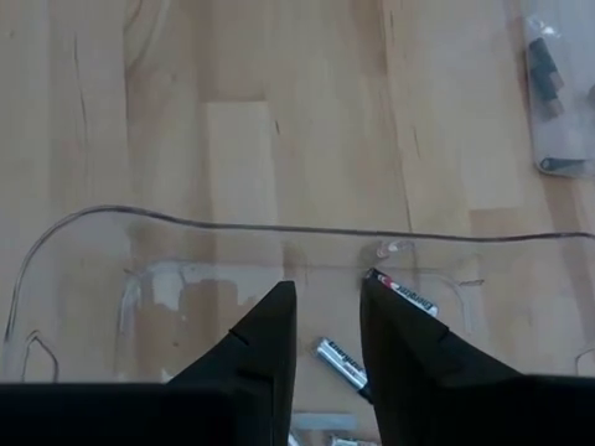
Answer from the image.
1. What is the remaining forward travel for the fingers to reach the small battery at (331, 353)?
98 millimeters
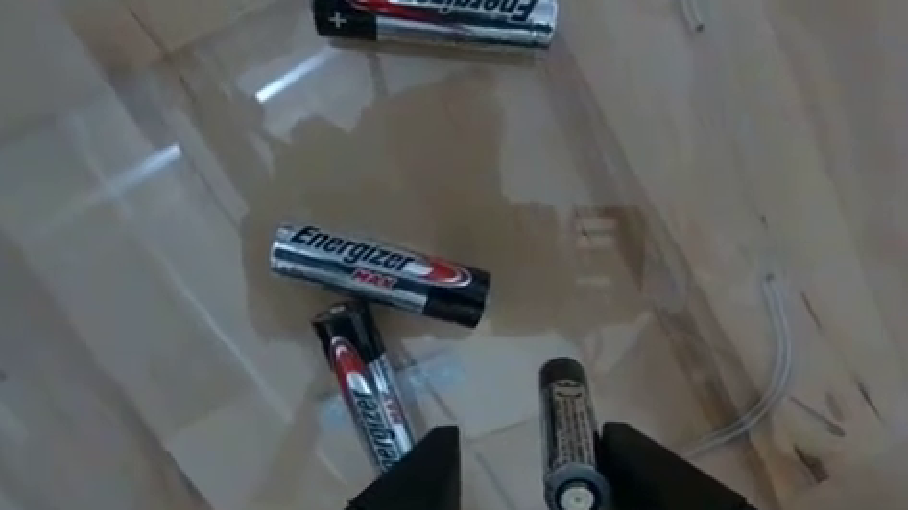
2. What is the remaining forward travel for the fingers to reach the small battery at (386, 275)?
38 millimeters
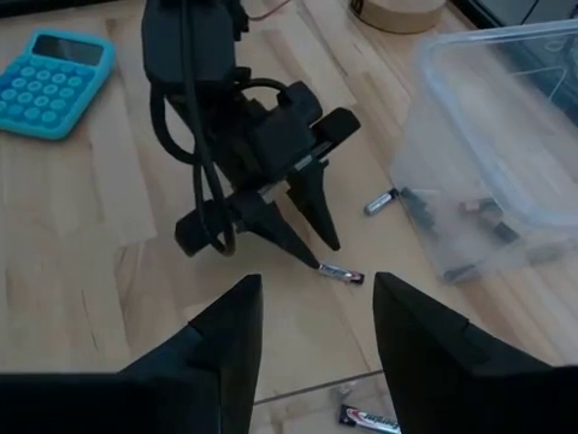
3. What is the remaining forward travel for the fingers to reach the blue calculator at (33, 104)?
343 millimeters
